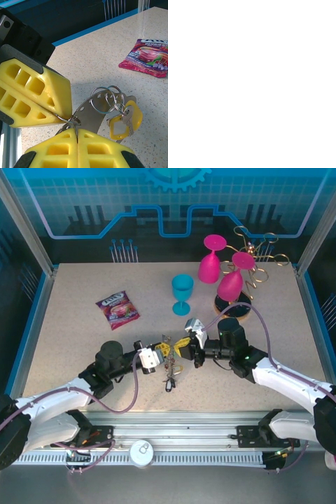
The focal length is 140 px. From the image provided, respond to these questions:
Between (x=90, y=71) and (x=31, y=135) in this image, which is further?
(x=90, y=71)

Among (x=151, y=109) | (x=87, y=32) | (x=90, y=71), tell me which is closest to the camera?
(x=151, y=109)

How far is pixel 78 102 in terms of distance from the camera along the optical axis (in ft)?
1.194

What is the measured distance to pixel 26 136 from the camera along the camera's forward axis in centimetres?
31.9

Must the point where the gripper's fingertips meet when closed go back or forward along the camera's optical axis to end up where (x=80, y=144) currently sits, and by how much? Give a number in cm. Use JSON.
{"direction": "back", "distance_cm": 2.3}

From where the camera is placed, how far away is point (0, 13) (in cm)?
11.4

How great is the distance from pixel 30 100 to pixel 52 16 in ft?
2.002

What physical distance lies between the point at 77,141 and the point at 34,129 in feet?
0.963

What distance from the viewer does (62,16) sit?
24.57 inches

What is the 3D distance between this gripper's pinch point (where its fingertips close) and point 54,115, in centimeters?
2.2

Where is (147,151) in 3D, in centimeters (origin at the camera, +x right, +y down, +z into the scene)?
(11.4, 12.1, 25.0)

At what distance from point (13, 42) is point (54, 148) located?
0.109 meters

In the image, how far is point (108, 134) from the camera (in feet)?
0.936

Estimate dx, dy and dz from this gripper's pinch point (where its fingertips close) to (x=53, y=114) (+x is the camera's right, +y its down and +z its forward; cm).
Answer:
(-1.7, -1.4, 0.2)

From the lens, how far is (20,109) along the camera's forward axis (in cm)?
9.8

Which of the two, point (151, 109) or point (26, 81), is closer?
point (26, 81)

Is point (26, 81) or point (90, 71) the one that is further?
point (90, 71)

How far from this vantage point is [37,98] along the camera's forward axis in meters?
0.095

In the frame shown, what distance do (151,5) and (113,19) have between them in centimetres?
20.4

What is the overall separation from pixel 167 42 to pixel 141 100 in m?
0.211

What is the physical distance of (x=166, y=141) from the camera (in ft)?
0.837

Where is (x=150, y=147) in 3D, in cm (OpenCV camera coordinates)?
(12.1, 11.5, 25.4)

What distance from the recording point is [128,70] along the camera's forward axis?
1.338 feet

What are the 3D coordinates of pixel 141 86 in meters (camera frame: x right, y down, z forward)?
(0.147, 0.007, 0.356)

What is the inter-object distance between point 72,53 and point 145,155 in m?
0.415

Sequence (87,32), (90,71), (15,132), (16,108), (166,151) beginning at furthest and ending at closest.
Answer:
1. (87,32)
2. (90,71)
3. (15,132)
4. (166,151)
5. (16,108)

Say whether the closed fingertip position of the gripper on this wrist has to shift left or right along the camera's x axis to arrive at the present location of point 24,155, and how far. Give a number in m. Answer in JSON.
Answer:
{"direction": "left", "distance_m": 0.023}
